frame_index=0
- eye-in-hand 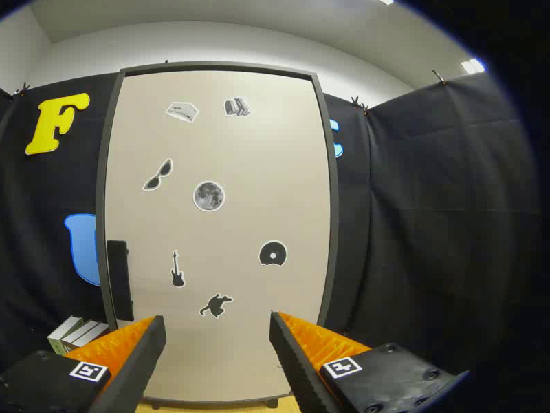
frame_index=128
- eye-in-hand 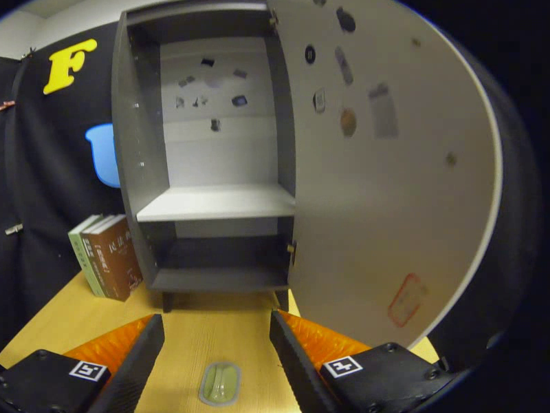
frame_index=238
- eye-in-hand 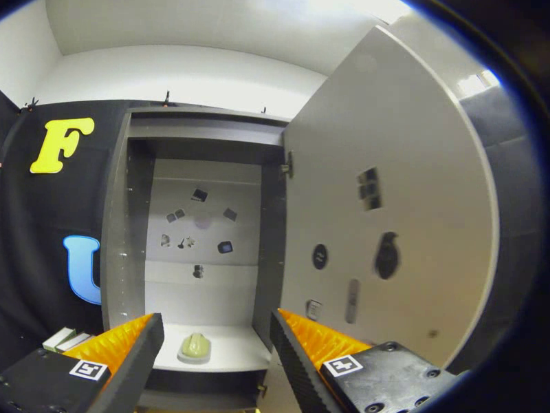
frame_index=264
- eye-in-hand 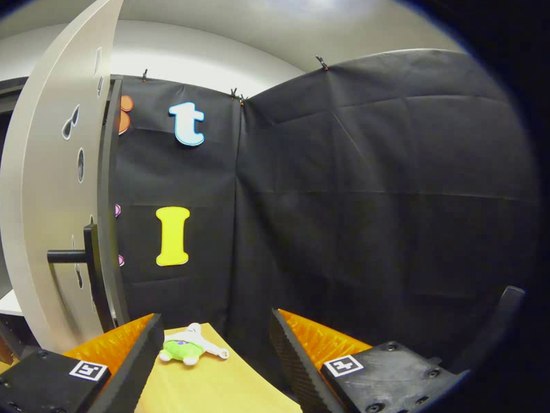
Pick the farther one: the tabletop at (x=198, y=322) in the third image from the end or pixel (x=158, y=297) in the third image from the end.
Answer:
pixel (x=158, y=297) in the third image from the end
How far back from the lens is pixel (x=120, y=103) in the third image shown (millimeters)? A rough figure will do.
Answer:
696 millimetres
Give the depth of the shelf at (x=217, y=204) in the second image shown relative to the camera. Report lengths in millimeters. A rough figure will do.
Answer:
231 millimetres
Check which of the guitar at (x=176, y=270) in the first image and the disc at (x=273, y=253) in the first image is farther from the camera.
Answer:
the disc
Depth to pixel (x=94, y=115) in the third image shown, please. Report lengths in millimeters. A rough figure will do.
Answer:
638 millimetres
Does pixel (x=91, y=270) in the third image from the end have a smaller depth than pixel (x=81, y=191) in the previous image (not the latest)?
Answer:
yes
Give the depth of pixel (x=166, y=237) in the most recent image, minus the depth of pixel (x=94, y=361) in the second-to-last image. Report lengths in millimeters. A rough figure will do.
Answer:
914 millimetres
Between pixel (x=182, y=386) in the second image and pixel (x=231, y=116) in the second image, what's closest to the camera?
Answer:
pixel (x=182, y=386) in the second image
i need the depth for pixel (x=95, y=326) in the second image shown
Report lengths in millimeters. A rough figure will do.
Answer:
179 millimetres
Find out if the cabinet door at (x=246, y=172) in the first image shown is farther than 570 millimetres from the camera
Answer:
no
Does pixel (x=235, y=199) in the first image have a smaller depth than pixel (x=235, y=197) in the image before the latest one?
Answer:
yes
